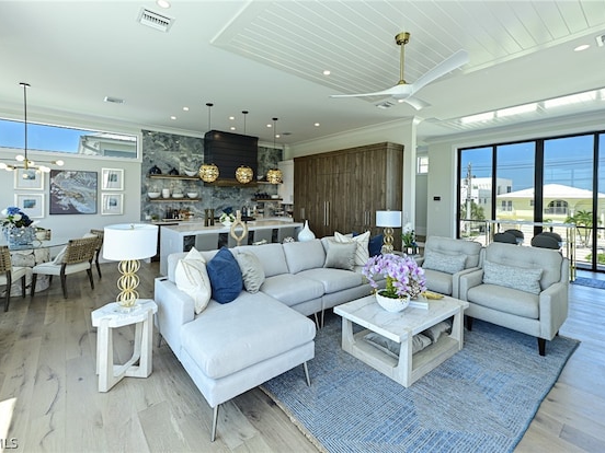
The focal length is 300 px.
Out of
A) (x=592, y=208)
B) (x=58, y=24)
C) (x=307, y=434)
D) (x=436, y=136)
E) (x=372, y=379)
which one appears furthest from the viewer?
(x=436, y=136)

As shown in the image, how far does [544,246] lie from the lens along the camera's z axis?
196 inches

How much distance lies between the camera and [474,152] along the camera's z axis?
780 cm

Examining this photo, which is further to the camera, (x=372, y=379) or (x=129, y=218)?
(x=129, y=218)

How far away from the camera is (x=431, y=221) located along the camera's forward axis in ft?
27.6

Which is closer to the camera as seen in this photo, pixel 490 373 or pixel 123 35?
pixel 490 373

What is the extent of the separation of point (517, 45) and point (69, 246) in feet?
20.6

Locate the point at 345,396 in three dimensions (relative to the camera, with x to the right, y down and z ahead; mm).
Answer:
(317, 1265, 2218)

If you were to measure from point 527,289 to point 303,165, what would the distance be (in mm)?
5848

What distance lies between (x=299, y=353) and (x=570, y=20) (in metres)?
4.01

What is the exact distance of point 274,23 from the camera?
291cm

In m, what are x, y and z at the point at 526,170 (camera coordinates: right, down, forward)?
(5.16, -1.30, 7.02)

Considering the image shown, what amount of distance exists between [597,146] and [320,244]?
20.5 feet

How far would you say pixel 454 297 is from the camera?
3.53m

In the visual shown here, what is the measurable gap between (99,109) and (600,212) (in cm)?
1027

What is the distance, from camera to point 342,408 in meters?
2.09

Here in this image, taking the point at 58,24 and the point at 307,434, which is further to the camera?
the point at 58,24

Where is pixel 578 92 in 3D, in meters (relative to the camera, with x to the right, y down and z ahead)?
(4.32, -2.11, 4.79)

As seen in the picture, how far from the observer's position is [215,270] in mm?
2707

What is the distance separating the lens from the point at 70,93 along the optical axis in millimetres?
4848

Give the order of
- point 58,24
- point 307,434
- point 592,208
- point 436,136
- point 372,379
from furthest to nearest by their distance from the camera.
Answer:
1. point 436,136
2. point 592,208
3. point 58,24
4. point 372,379
5. point 307,434

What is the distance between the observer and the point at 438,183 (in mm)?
8160

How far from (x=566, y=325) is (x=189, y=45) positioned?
17.8 feet
